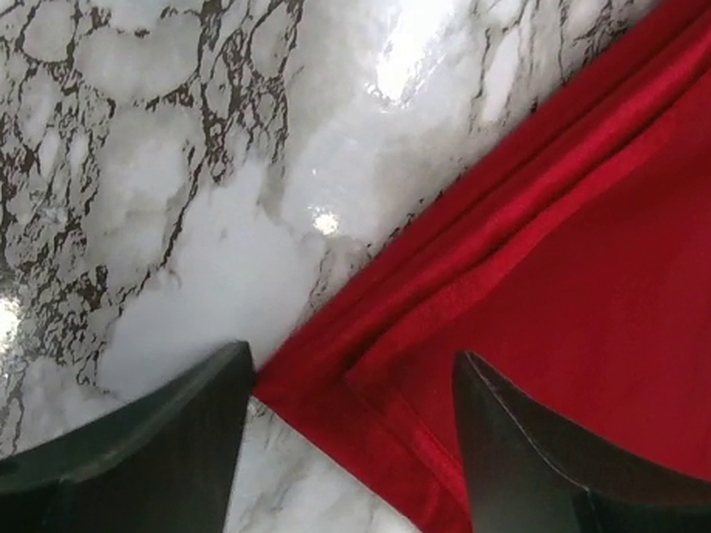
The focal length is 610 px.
Operator: Estimate depth: the spot at pixel (486, 91). Answer in mm.
Robot: approximately 156 mm
Operator: Estimate depth: the spot at pixel (44, 427). Answer in mm.
Robot: approximately 141 mm
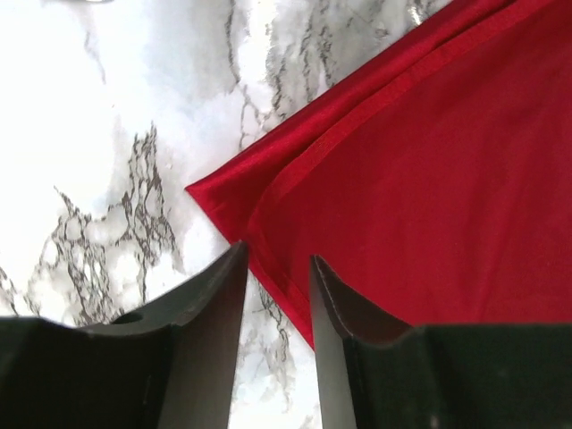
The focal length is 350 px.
Operator: Estimate depth: the spot at pixel (520, 60). Answer in mm.
Robot: approximately 166 mm
Operator: Estimate depth: the spot at pixel (416, 164). Answer in mm.
Robot: approximately 175 mm
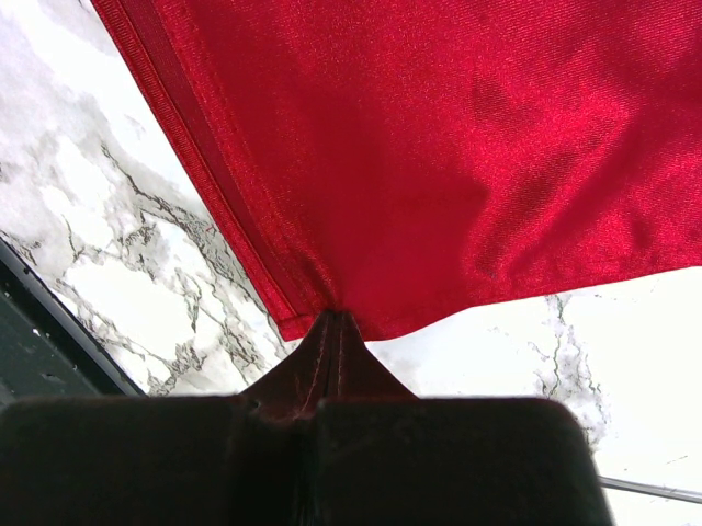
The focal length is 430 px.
Operator: Estimate depth: the spot at pixel (70, 71). Answer in mm.
Robot: approximately 125 mm
Operator: Estimate depth: the spot at pixel (525, 362). Answer in mm.
Robot: approximately 191 mm
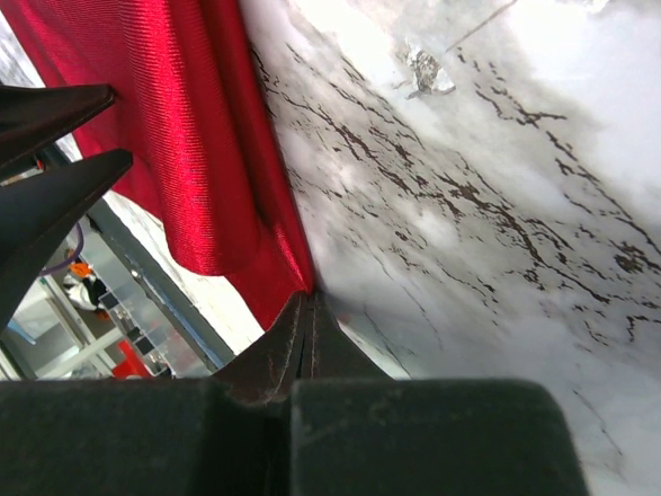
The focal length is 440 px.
Operator: Estimate depth: the spot at pixel (63, 325). Answer in mm.
Robot: approximately 1960 mm
Operator: Estimate depth: the spot at pixel (598, 235). Answer in mm.
Robot: approximately 65 mm
